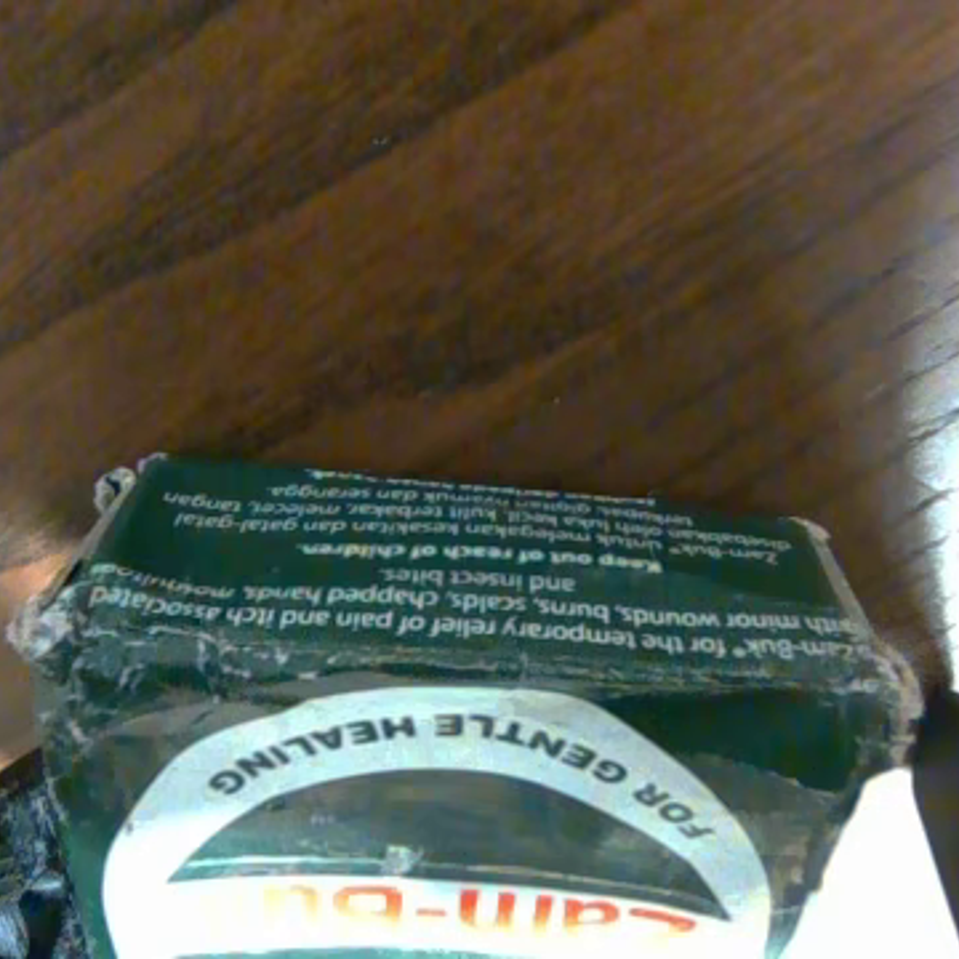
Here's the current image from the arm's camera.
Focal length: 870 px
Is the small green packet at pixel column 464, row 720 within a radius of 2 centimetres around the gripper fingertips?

No.

